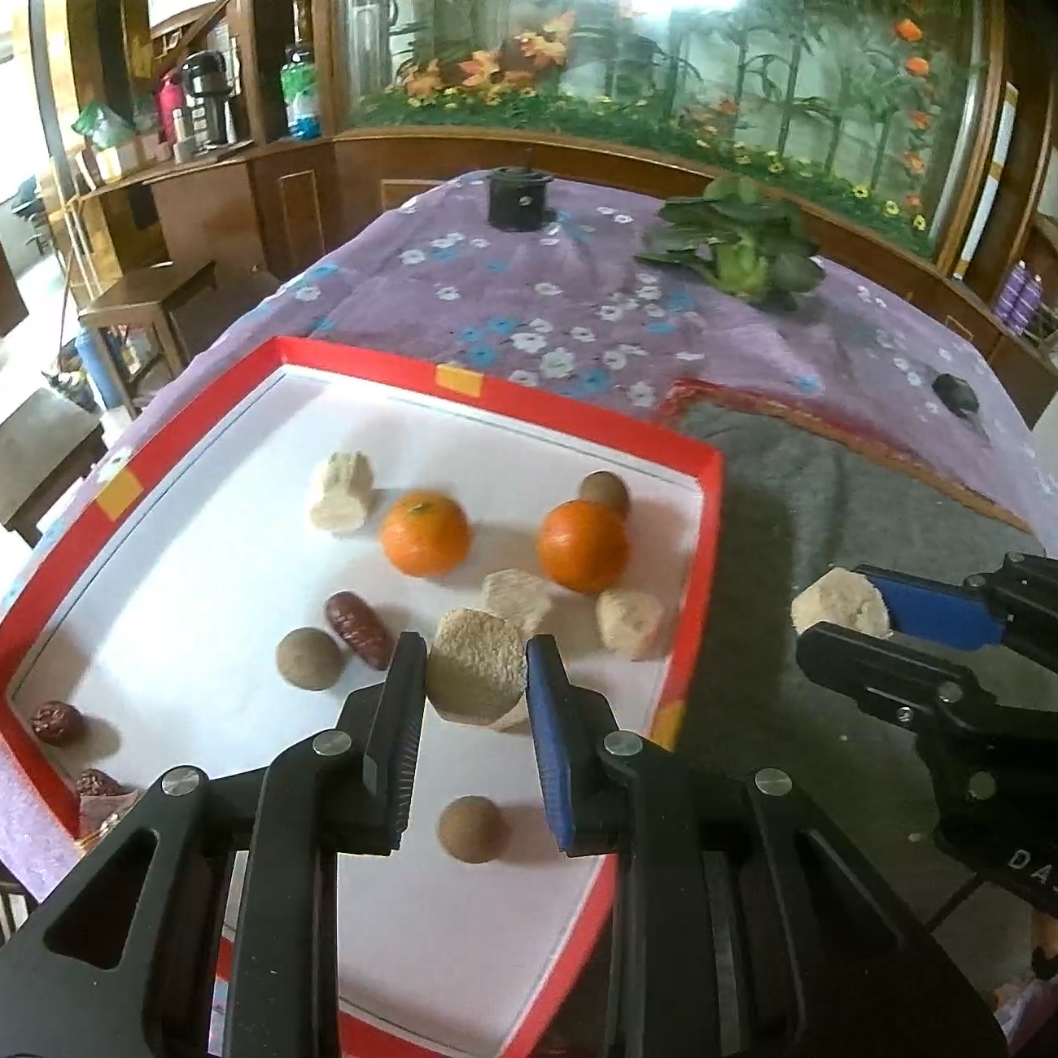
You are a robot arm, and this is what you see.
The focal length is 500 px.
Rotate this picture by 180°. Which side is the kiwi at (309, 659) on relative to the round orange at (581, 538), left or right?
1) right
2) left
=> 1
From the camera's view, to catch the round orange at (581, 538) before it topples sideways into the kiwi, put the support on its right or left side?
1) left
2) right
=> 1
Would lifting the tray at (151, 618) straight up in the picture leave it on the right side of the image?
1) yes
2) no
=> 2
